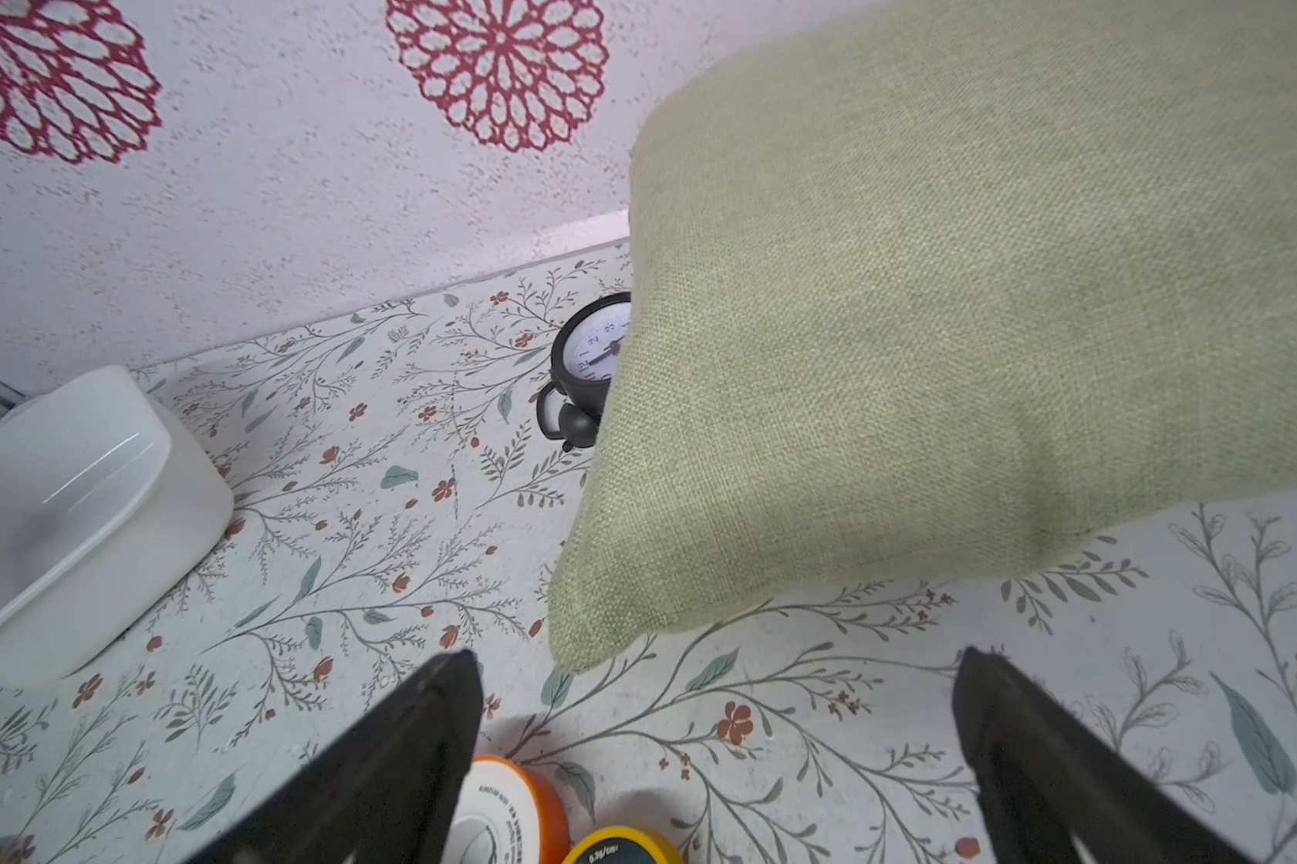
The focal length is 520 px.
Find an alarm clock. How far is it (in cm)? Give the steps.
Pixel: (591, 338)
Edge pixels: (560, 439), (600, 299)
Apparent span = √((600 - 560)² + (439 - 299)²) = 146 px
True span ≈ 9.8 cm
Depth = focal length × true span / apparent span = 520 × 9.8 / 146 = 34.9 cm
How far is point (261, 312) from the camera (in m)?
0.574
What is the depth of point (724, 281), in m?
0.207
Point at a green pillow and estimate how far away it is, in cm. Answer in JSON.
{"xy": [1048, 232], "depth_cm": 17.7}
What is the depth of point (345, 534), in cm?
35.3
